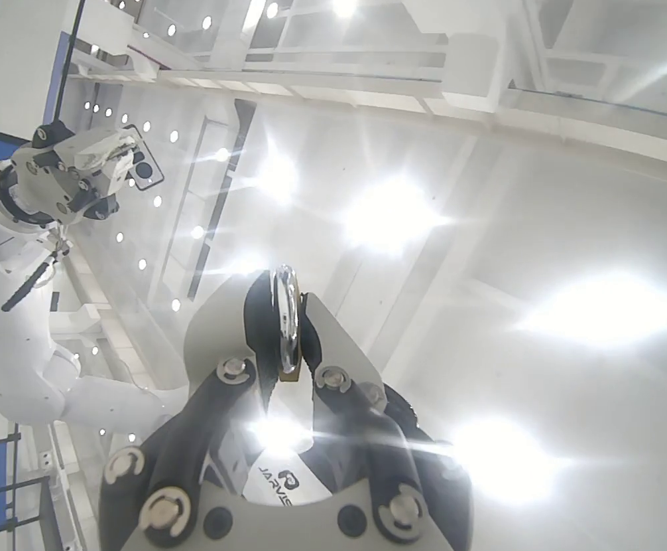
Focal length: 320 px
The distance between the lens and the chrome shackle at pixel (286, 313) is 11.1 cm.
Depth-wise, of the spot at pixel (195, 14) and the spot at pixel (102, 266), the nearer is the spot at pixel (195, 14).
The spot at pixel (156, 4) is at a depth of 519.7 cm.
